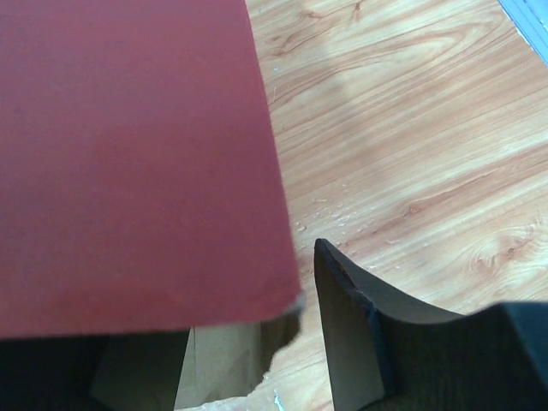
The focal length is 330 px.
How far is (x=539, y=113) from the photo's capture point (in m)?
0.248

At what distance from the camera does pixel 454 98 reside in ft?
0.838

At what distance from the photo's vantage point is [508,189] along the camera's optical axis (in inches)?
9.38

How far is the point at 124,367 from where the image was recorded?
0.072 metres

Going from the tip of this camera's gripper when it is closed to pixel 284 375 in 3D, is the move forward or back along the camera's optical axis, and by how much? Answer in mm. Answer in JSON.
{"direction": "forward", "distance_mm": 76}

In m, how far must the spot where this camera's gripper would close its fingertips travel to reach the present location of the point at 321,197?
0.110

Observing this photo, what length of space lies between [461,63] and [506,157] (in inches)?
3.21

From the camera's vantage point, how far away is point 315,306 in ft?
0.761

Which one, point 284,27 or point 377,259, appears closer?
point 377,259

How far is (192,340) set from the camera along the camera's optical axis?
0.752 ft

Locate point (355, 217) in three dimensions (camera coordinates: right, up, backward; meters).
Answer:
(0.061, -0.010, -0.243)

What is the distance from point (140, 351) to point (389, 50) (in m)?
0.277

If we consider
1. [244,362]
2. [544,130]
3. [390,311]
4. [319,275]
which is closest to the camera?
[390,311]

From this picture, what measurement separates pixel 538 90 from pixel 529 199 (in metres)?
0.087

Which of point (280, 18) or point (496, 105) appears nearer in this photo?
point (496, 105)

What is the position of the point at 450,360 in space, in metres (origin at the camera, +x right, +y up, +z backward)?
(0.024, -0.021, -0.045)

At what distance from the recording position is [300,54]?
10.76 inches

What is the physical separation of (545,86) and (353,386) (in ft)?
0.943

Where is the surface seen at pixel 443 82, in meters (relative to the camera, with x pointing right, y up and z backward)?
(0.135, 0.095, -0.259)

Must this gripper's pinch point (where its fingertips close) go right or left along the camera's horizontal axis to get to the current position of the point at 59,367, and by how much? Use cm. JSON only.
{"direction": "left", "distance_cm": 2.9}

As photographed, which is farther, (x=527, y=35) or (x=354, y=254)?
(x=527, y=35)

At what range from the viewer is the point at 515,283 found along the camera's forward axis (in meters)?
0.225

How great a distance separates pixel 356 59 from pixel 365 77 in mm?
18

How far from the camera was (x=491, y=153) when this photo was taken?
0.802 feet

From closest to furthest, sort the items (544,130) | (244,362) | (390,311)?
(390,311) < (244,362) < (544,130)

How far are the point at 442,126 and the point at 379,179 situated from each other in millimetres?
64

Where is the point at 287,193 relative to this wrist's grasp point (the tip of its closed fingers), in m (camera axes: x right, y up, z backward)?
(0.018, 0.027, -0.101)
